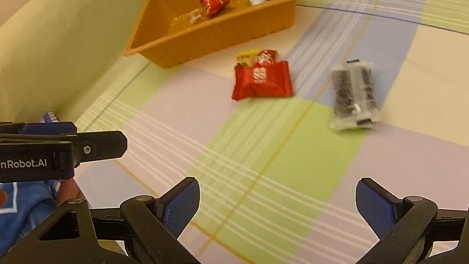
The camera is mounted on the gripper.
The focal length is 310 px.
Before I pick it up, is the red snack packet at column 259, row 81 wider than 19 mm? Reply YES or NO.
YES
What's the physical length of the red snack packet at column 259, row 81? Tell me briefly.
Somewhere around 63 mm.
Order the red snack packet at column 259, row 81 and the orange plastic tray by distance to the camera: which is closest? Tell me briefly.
Going with the red snack packet.
